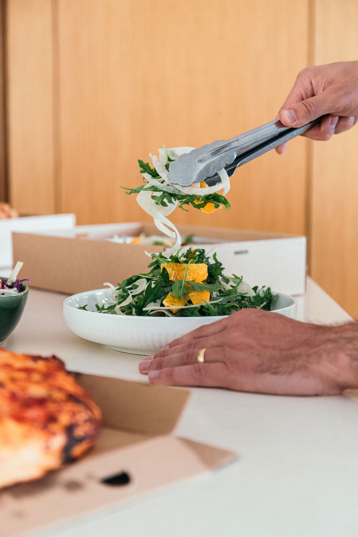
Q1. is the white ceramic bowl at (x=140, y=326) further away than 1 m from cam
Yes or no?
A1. no

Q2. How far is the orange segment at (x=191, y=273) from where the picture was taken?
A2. approximately 0.854 m

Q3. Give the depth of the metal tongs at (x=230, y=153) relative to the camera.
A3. approximately 0.873 m

